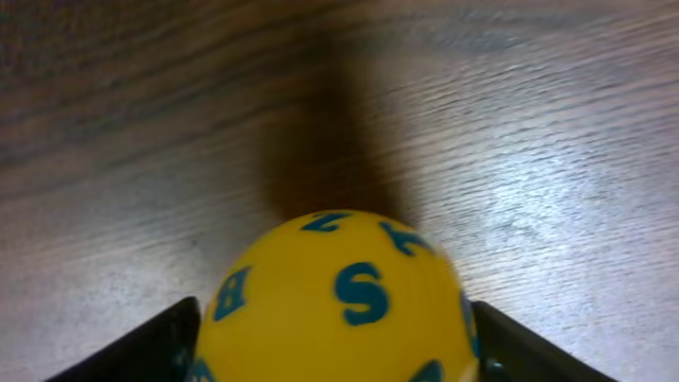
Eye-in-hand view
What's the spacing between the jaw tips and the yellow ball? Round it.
3 centimetres
